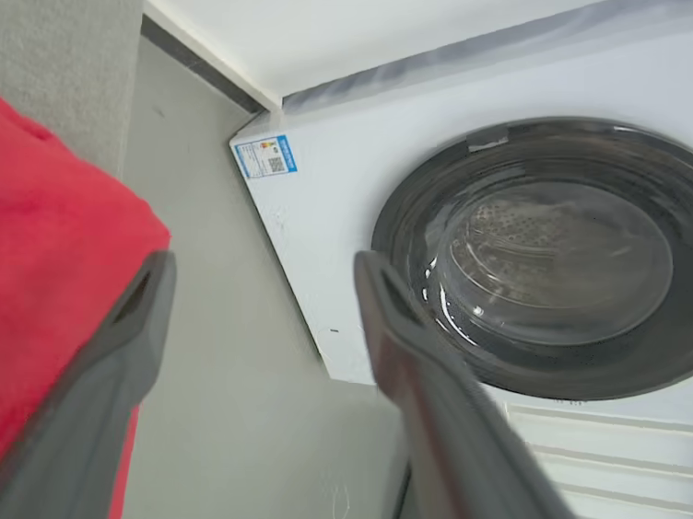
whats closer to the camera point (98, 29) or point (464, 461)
point (464, 461)
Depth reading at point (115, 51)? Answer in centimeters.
20.1 centimetres
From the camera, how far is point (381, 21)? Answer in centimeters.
61.4 centimetres
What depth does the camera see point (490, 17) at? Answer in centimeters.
60.4 centimetres
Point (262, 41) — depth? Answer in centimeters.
65.2 centimetres
